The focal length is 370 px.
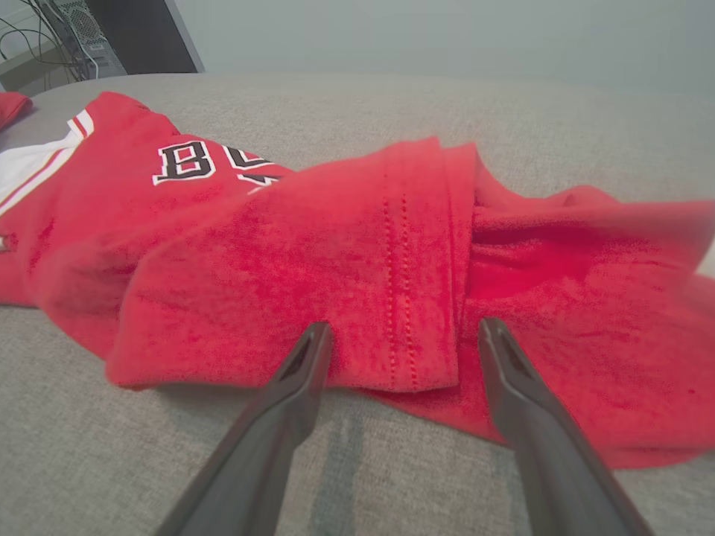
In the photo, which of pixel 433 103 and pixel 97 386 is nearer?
pixel 97 386

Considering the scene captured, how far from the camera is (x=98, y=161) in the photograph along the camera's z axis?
21.9cm

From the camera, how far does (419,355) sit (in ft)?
0.33

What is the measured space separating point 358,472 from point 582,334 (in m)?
0.07

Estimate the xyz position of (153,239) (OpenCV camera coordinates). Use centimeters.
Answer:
(-6.6, -0.9, 12.7)

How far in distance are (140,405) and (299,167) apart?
14.3 cm

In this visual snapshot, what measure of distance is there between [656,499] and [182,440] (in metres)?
0.14

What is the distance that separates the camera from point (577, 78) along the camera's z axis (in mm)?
510

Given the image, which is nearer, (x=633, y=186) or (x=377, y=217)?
(x=377, y=217)

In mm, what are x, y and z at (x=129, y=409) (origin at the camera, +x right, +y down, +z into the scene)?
(-81, 51, 136)

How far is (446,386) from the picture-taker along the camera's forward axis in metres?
0.11

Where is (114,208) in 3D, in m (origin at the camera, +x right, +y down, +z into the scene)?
(-0.105, -0.026, 0.173)

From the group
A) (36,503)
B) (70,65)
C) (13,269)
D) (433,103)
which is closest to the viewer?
(36,503)

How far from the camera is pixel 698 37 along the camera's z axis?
41.7 centimetres

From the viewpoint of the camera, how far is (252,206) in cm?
11.4

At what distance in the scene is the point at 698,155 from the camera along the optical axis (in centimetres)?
17.3

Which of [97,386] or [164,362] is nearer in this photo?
[164,362]

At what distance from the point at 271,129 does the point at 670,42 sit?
1.717 feet

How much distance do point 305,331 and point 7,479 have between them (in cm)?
12.8

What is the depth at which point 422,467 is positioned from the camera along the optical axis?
101mm

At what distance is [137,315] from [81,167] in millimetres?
147

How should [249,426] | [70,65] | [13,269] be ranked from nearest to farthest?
1. [249,426]
2. [13,269]
3. [70,65]

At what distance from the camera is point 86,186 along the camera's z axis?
195 mm
